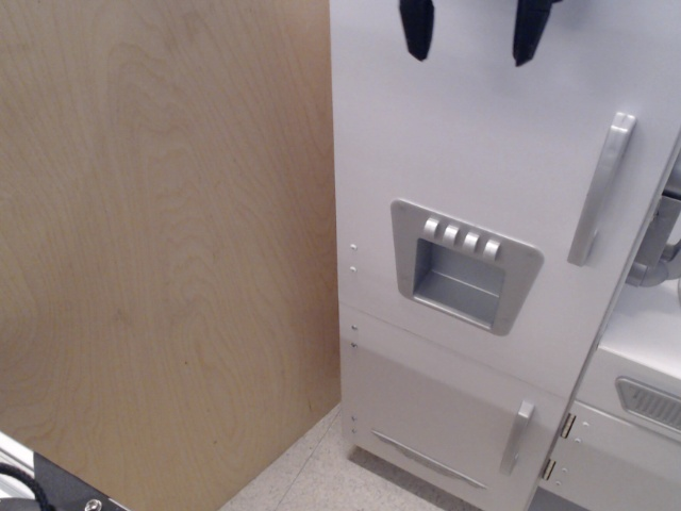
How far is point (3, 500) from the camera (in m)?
0.260
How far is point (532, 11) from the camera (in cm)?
33.6
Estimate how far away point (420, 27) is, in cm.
35.7
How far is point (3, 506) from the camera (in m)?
0.258
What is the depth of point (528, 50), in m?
0.354
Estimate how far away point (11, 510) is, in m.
0.257
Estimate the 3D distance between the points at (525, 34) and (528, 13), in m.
0.012
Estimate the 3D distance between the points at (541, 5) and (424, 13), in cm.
6.0
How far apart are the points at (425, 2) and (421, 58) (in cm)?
3.5
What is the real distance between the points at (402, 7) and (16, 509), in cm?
30.0
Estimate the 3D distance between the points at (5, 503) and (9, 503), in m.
0.001
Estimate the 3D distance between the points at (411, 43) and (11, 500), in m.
0.298
